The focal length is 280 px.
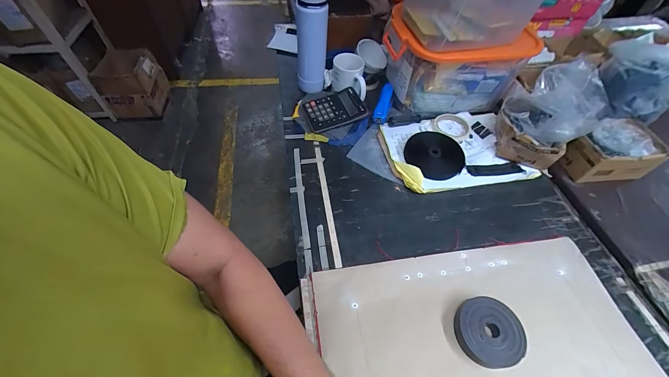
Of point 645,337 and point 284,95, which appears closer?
point 645,337

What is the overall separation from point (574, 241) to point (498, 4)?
1.604 feet

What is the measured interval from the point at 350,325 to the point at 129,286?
328 mm

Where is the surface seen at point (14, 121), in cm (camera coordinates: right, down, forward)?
(-19.9, -4.2, 17.5)

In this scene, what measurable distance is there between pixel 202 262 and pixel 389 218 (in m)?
0.357

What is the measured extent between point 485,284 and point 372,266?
0.665ft

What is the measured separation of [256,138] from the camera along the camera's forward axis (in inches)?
70.60

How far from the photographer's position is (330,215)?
22.23 inches

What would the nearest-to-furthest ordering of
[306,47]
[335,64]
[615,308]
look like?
1. [615,308]
2. [335,64]
3. [306,47]

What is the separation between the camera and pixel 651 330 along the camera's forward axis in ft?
1.564

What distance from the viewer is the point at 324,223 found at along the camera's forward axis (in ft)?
1.816

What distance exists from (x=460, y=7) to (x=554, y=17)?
541 mm

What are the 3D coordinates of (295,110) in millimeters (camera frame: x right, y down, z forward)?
(-101, -202, 734)

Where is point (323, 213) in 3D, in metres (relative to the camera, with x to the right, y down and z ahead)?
(-0.022, 0.050, 0.565)

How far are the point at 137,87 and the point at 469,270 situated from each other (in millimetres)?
2009

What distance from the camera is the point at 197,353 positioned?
0.266m

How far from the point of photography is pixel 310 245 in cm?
52.8

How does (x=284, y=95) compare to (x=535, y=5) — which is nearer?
(x=535, y=5)

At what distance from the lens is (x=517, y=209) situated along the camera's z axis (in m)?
0.606

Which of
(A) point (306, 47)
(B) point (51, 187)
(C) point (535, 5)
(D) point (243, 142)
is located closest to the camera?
(B) point (51, 187)

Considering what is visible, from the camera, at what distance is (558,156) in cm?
62.4

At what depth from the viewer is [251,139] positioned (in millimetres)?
1789

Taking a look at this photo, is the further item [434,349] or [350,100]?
[350,100]
